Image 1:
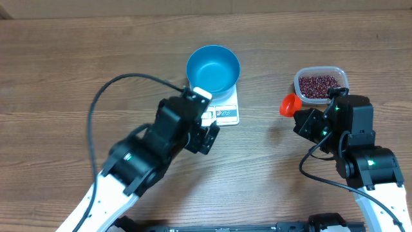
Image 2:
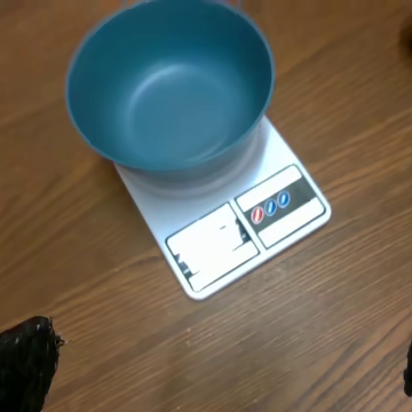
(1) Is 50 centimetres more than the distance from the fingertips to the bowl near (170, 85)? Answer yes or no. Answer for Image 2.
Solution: yes
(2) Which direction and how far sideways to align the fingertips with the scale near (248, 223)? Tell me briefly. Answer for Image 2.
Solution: It comes to 1.0 centimetres to the right.
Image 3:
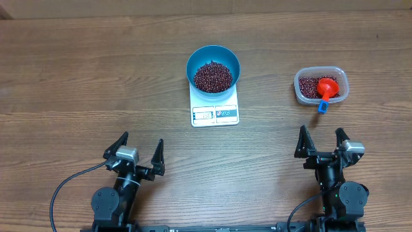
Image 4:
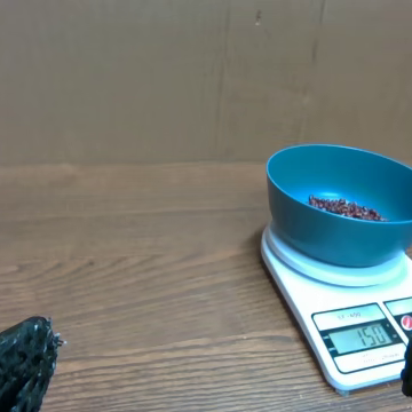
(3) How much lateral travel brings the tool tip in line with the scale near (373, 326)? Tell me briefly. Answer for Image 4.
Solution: That's 11.5 centimetres to the right.
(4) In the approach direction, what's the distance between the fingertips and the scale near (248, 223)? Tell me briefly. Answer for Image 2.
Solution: Roughly 22.5 centimetres.
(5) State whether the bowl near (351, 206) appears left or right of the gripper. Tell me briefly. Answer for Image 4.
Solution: Hmm, right.
